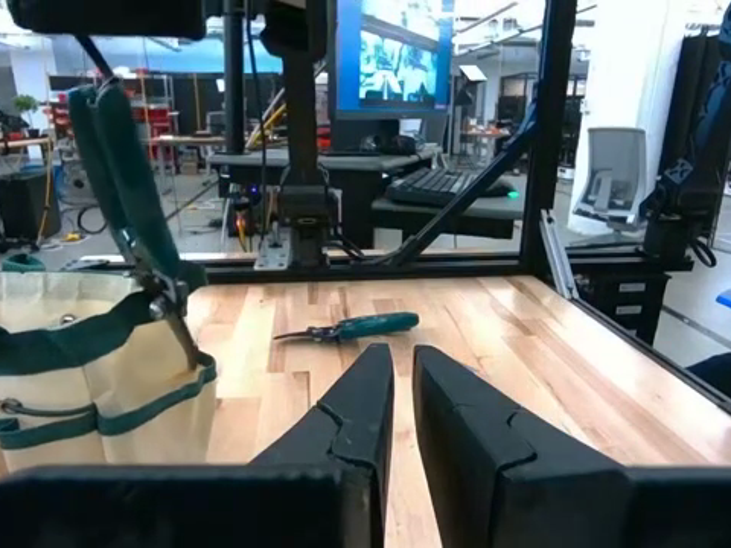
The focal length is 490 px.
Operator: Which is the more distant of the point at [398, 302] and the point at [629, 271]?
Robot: point at [629, 271]
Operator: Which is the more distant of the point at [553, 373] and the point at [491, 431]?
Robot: point at [553, 373]
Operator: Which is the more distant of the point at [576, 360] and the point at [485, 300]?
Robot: point at [485, 300]
